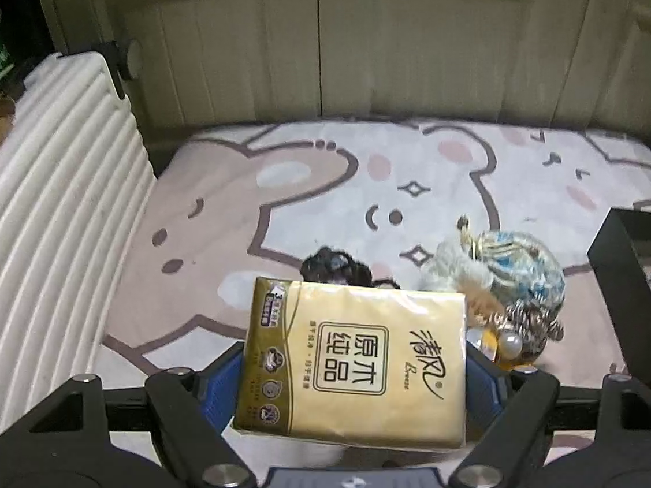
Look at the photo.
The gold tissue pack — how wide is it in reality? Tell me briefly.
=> Best guess: 2.8 inches.
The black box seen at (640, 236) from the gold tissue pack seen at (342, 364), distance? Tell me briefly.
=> I'd say 16.8 inches.
